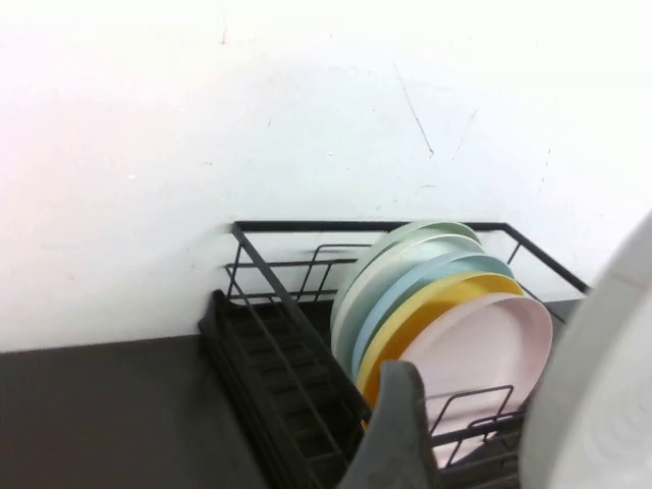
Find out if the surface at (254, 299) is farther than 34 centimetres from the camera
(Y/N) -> Y
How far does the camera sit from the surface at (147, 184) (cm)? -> The depth of the surface at (147, 184) is 56.2 centimetres.
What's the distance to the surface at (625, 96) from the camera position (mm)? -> The surface at (625, 96) lies at roughly 797 millimetres from the camera.
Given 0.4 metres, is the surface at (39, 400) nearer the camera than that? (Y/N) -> N
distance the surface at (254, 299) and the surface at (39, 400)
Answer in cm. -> Straight-line distance, the surface at (254, 299) to the surface at (39, 400): 25.5 centimetres.
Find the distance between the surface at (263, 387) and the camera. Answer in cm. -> The camera sees the surface at (263, 387) at a depth of 59.1 centimetres.
